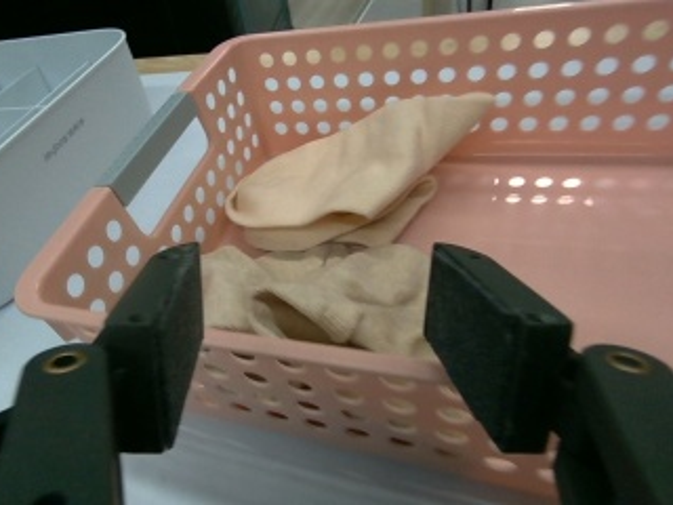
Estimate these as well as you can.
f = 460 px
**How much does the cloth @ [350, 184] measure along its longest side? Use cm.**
12.3 cm

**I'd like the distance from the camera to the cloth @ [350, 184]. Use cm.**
22.9 cm

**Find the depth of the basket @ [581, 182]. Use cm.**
24.5 cm

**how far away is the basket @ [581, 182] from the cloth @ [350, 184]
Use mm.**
129 mm

